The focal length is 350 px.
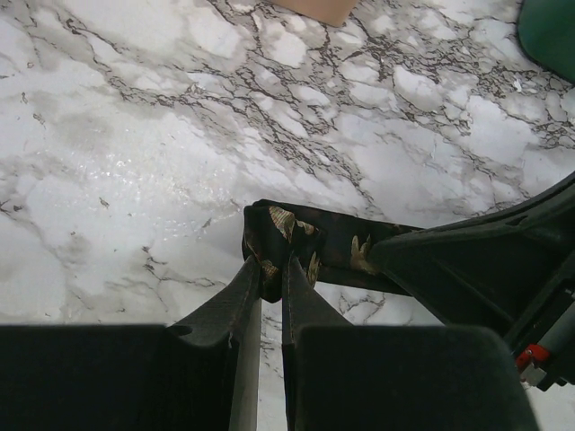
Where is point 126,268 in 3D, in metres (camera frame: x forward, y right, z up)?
(0.190, -0.089, -0.027)

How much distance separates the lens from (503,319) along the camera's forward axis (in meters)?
0.159

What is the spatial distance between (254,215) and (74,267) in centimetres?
11.6

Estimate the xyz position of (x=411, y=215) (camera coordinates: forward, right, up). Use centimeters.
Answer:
(23.1, 8.0, 0.3)

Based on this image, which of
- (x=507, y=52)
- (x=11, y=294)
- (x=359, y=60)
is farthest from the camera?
(x=507, y=52)

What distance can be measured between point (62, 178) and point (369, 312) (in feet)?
0.632

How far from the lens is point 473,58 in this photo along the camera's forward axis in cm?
24.7

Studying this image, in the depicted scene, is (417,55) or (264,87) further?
(417,55)

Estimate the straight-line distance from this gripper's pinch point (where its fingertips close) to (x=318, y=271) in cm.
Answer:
4.5

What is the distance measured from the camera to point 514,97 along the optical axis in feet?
0.833

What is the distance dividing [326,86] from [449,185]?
0.106 m

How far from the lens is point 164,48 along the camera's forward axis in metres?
0.199

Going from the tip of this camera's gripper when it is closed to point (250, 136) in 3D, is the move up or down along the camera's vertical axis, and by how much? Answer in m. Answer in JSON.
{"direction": "up", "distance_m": 0.068}

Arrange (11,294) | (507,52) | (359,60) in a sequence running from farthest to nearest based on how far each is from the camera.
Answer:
(507,52) > (359,60) > (11,294)

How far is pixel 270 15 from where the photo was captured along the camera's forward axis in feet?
0.701

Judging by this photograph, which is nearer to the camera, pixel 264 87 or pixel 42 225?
pixel 42 225

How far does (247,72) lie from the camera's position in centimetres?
20.9

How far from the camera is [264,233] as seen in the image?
5.16 inches

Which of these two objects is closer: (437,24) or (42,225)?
(42,225)

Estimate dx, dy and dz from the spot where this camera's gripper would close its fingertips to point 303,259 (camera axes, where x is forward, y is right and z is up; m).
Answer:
(0.008, 0.012, 0.001)

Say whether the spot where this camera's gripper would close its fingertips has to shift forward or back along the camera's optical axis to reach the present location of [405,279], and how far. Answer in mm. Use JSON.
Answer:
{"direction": "forward", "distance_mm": 43}

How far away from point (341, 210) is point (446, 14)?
159 mm

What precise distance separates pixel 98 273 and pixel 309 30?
19.0 cm

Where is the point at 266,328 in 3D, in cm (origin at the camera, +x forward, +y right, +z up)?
(12.7, -0.9, -3.9)

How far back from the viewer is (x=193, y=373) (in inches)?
1.83

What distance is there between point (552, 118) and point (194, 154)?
10.29 inches

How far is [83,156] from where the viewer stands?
187mm
